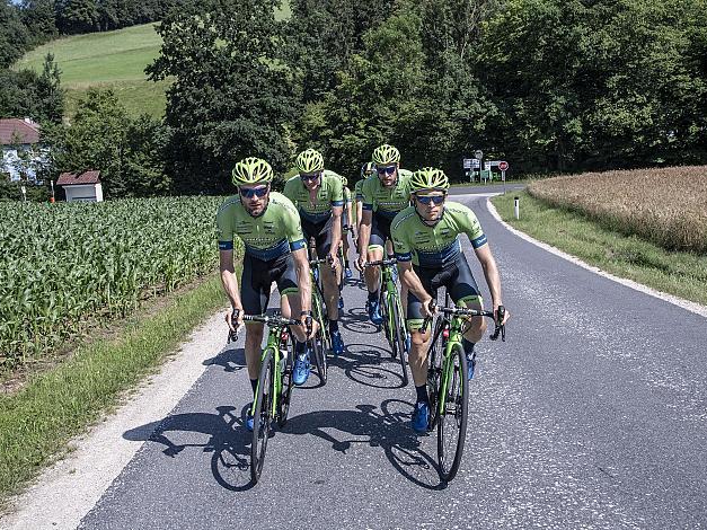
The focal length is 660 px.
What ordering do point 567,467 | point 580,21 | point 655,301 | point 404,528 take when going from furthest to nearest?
point 580,21, point 655,301, point 567,467, point 404,528

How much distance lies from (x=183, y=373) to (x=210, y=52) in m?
51.5

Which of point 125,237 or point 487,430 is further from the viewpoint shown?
point 125,237

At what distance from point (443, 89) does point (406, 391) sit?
58966 millimetres

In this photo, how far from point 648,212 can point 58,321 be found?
14.4m

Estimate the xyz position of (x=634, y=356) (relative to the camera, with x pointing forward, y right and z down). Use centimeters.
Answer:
(730, 310, 101)

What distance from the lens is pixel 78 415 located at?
6.04 meters

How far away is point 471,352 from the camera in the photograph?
5.55 meters

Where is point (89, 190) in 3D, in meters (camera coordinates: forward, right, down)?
(63.21, -25.24, -7.17)

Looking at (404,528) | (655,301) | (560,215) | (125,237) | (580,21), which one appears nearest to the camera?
(404,528)

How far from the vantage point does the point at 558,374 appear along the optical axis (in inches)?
267

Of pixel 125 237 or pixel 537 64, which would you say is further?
pixel 537 64

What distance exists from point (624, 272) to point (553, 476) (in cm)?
952

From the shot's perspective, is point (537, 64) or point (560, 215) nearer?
point (560, 215)

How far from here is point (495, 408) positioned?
592cm

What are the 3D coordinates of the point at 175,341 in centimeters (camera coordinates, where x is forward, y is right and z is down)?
(893, -241, 103)

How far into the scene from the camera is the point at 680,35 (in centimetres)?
5846

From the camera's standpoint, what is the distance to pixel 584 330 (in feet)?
28.1

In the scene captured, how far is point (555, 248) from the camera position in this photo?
1749 cm

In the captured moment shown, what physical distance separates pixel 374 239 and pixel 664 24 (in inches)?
2492

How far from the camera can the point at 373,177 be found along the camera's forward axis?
866cm

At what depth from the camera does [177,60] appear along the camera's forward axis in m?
54.8

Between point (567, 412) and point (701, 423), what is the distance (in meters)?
1.04
